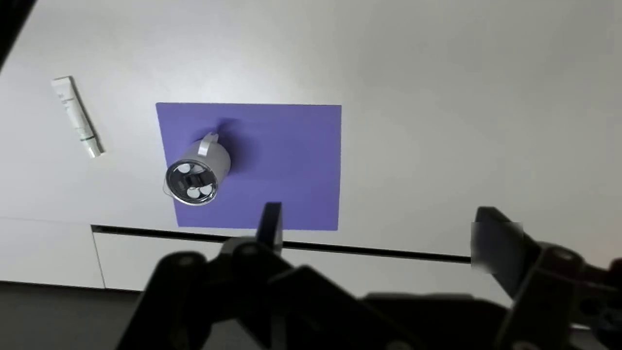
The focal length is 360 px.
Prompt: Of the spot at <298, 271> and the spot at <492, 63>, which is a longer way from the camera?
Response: spot at <492, 63>

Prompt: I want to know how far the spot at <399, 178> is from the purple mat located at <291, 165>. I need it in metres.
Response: 0.206

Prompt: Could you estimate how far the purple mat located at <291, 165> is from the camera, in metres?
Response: 0.667

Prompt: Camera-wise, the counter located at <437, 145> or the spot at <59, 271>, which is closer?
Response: counter located at <437, 145>

